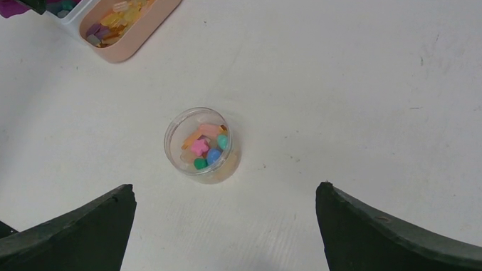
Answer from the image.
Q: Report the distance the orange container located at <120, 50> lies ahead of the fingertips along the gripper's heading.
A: 35.3 cm
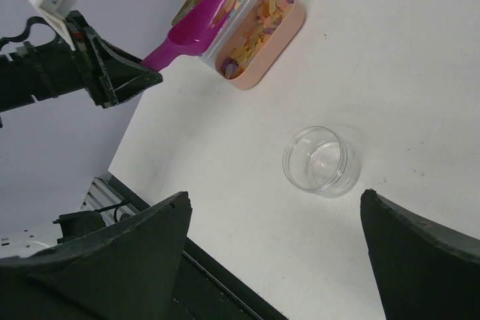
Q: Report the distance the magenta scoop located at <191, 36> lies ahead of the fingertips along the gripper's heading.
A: 34.6 cm
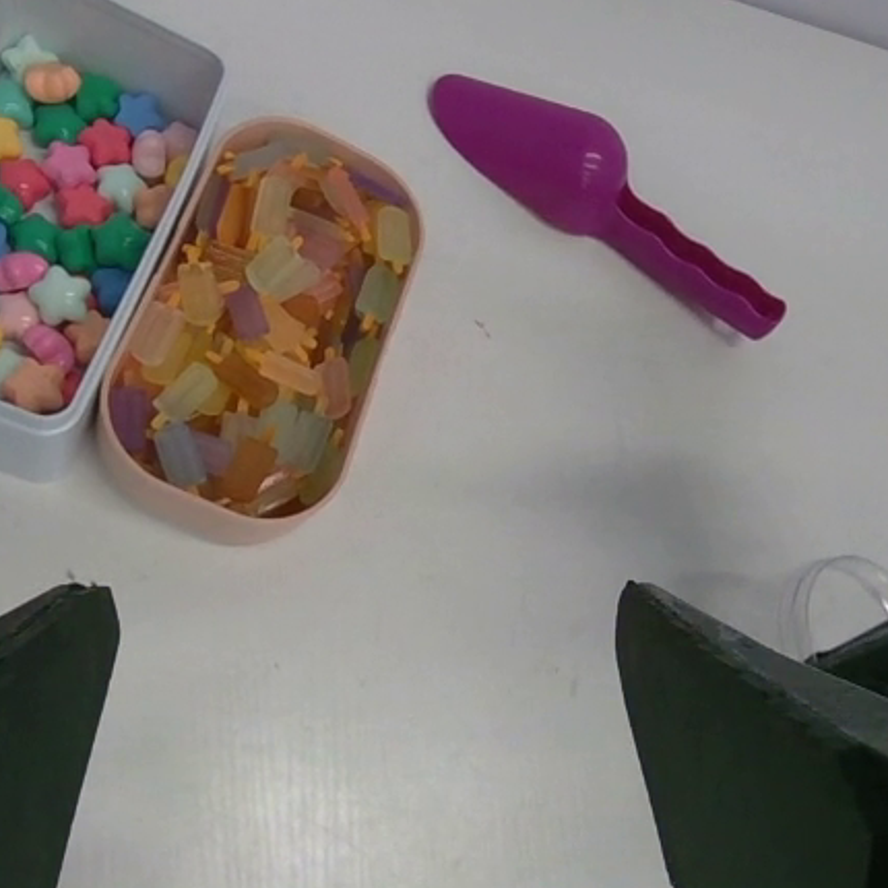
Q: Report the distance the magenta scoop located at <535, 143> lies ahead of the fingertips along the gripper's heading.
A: 36.8 cm
